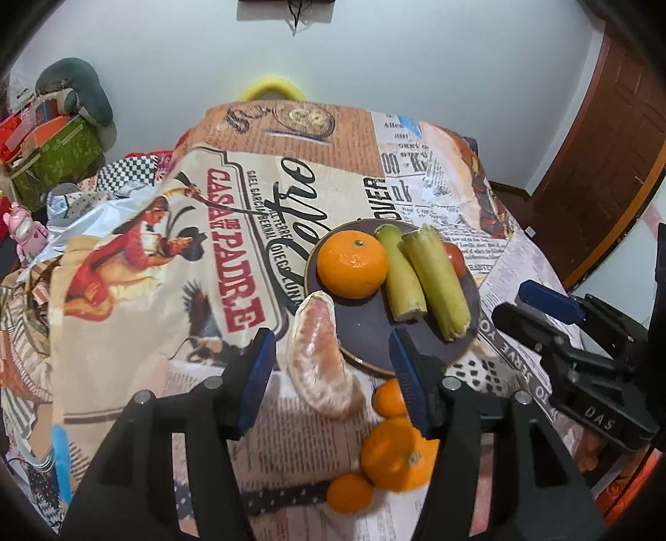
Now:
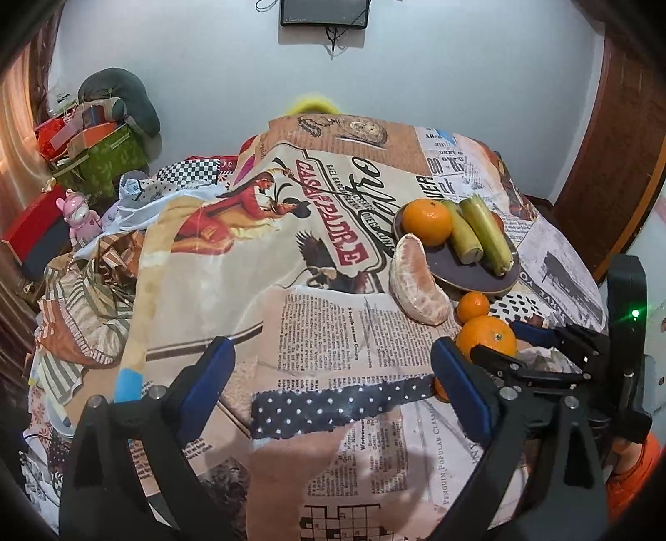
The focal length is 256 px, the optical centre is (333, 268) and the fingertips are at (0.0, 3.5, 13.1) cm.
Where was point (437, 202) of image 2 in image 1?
[370, 234]
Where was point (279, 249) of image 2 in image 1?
[162, 309]
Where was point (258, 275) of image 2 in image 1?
[141, 343]
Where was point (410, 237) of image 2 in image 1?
[317, 298]
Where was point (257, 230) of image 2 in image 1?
[138, 287]
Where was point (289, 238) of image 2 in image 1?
[173, 293]
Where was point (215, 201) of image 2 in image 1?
[107, 241]
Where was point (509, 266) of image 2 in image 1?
[462, 331]
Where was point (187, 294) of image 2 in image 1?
[79, 364]
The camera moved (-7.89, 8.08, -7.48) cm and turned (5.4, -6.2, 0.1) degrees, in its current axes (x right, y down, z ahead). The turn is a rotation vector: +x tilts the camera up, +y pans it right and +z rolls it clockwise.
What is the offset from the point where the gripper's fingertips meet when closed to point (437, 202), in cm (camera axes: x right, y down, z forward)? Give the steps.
Match in image 1: (370, 234)
Lens distortion: too large to triangulate
Depth ~ 30.8 cm
Right of the camera ~ 13.6 cm
Down from the camera ~ -8.6 cm
From the fingertips = (right, down, depth) - fingertips = (13.6, -8.6, 30.8) - (0.0, 3.5, 13.1) = (13.6, -12.1, 17.7) cm
Would the fingertips close on that exact spot? no
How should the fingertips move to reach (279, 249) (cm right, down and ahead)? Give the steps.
Match in image 1: (162, 309)
Lens distortion: too large to triangulate
Depth ~ 28.6 cm
Right of the camera = (x - centre x) * depth / focal length = (279 - 333) * 28.6 / 256 = -6.0 cm
Down from the camera = (y - centre y) * depth / focal length = (249 - 268) * 28.6 / 256 = -2.1 cm
From the fingertips = (right, down, depth) - fingertips = (-6.0, -2.1, 28.6) - (0.0, 3.5, 13.1) = (-6.0, -5.6, 15.5) cm
Would the fingertips close on that exact spot? no
